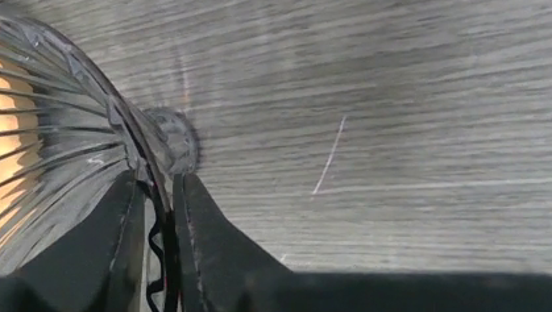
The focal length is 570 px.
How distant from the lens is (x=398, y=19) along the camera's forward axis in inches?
6.73

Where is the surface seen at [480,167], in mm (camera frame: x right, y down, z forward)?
(56, 3, 175)

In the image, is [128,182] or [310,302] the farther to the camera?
[128,182]

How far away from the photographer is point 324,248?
197 mm

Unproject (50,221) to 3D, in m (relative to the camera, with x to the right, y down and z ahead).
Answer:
(-0.071, 0.021, 0.173)

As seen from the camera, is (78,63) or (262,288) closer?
(262,288)

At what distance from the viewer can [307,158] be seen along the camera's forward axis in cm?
19.1

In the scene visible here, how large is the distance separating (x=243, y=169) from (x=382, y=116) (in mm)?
50

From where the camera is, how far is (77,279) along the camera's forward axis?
2.98 inches

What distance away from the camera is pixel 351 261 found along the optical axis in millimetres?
195

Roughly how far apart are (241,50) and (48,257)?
0.118 m

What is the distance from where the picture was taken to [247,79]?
19.0 cm

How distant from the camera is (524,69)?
165 millimetres

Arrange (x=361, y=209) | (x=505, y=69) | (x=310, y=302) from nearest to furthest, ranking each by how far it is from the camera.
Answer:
(x=310, y=302)
(x=505, y=69)
(x=361, y=209)

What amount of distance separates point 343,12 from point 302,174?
0.175 ft

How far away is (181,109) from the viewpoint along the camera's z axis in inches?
7.92

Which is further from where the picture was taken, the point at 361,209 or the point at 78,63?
the point at 361,209

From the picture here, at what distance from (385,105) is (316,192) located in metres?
0.036

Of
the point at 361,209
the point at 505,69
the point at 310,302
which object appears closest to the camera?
the point at 310,302

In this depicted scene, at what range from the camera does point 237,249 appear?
9.3 centimetres

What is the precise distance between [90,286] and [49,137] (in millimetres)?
112

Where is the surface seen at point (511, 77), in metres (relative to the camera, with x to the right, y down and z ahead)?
(0.062, -0.022, 0.166)
